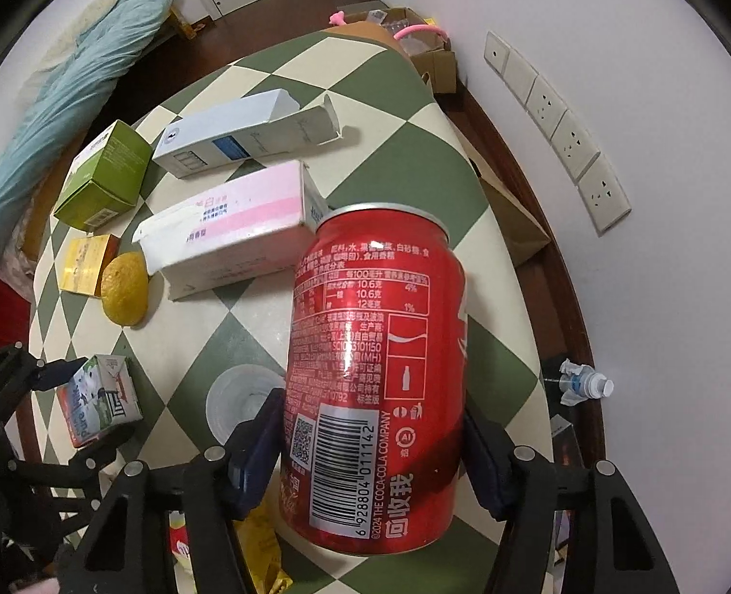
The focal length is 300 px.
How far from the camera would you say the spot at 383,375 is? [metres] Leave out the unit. 0.078
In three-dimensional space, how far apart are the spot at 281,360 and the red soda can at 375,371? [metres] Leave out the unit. 0.082
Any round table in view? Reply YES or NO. YES
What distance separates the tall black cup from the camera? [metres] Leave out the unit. no tall black cup in view
